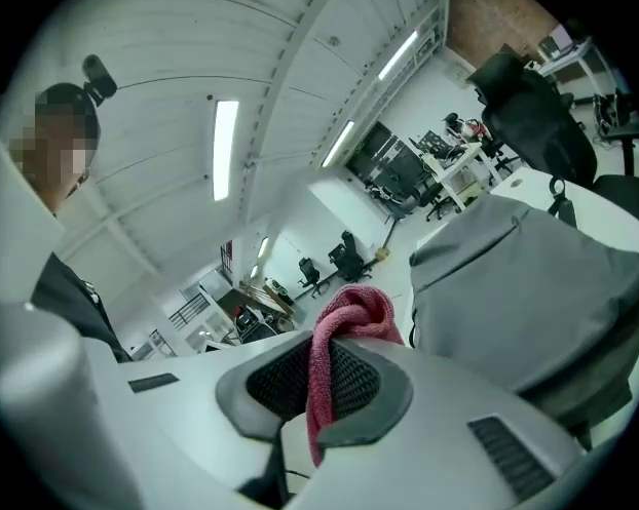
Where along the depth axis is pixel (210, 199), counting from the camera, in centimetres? 218.4 cm from the camera.
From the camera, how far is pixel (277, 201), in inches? Approximately 163.5 in.
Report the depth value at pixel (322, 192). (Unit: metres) Approximately 3.716 m.
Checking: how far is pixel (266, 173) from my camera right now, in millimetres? About 2830 mm from the camera.
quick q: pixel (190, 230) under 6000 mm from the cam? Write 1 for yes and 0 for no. 1
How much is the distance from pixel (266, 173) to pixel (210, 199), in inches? My estimate is 48.0 in.
